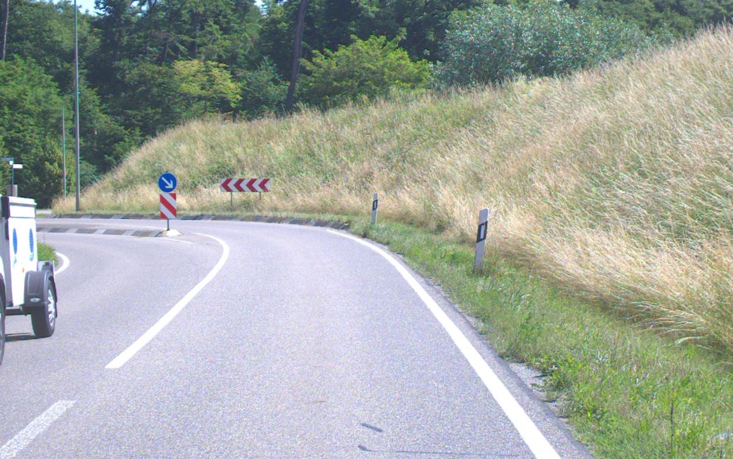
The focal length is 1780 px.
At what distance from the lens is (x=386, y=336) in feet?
54.3

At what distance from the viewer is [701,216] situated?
2241 cm

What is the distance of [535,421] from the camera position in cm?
1078

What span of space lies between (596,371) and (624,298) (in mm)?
7007

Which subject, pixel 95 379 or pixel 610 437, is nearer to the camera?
pixel 610 437

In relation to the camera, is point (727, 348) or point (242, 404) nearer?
point (242, 404)

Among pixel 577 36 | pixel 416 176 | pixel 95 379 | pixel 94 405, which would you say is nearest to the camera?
pixel 94 405

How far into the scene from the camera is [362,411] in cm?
1140

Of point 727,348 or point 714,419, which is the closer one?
point 714,419

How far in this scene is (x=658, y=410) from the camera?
10.3m

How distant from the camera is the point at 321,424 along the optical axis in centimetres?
1091

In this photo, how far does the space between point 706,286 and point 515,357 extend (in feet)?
7.31

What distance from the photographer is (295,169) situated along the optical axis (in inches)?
2821

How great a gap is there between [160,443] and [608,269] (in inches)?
467

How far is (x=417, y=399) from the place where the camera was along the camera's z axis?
39.4 feet

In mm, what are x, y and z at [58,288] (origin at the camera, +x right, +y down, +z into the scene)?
(-3077, 586, 17851)

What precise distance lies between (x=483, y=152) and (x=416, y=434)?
1731 inches

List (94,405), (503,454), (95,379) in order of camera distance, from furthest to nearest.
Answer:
1. (95,379)
2. (94,405)
3. (503,454)

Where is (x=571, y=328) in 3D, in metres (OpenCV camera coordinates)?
(1.81, 0.87, 15.74)

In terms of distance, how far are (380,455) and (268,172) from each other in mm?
65160

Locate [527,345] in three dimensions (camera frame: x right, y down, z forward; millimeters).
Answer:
(1311, 944, 14527)

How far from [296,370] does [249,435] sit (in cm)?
344

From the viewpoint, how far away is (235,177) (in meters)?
67.9
